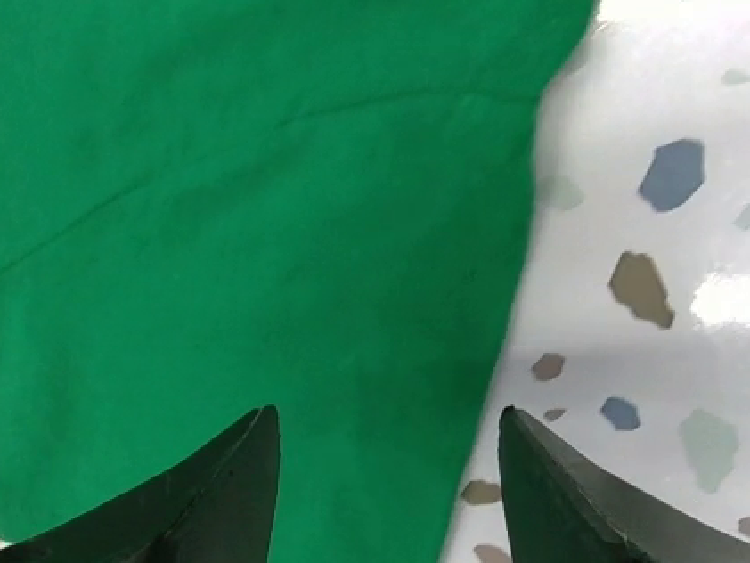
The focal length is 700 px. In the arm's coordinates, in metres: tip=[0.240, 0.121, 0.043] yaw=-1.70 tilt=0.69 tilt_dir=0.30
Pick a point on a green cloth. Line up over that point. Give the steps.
Green cloth: pixel (184, 161)
Spot straight below the gripper: (430, 380)
Error right in the picture ≈ -0.067 m
Error up in the picture ≈ 0.055 m
Picture right, in the arm's axes = (cos(yaw), sin(yaw)) = (cos(-1.70), sin(-1.70)) = (-0.129, -0.992)
Picture up, in the arm's axes = (-sin(yaw), cos(yaw)) = (0.992, -0.129)
Move = error right × picture right + error up × picture up = -0.067 × (-0.129, -0.992) + 0.055 × (0.992, -0.129) = (0.063, 0.059) m
Goal = tip + move = (0.240, 0.121) + (0.063, 0.059) = (0.303, 0.180) m
Length of the move = √(0.063² + 0.059²) = 0.086 m
Lined up to begin with (within 0.02 m)? 0.086 ≥ 0.02, so no
